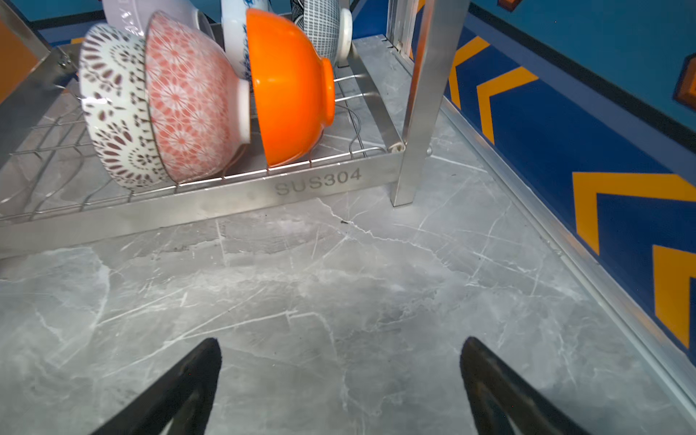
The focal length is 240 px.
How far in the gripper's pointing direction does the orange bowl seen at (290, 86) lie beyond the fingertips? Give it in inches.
about 4.6 inches
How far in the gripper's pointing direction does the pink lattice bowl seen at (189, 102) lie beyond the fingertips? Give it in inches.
about 4.1 inches
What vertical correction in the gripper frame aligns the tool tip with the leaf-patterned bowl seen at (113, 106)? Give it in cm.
up by 7.5 centimeters
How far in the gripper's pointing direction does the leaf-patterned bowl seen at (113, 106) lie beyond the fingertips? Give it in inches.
about 3.9 inches
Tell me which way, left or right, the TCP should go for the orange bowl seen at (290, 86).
left
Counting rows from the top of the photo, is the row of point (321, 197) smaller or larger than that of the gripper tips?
smaller
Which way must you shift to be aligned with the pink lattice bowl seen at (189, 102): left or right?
left
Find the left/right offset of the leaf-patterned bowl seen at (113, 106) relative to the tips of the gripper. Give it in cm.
left by 14.2 centimeters
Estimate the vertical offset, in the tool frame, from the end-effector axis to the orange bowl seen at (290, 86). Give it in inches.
up by 3.4 inches
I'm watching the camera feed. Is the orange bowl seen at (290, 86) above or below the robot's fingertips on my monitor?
above
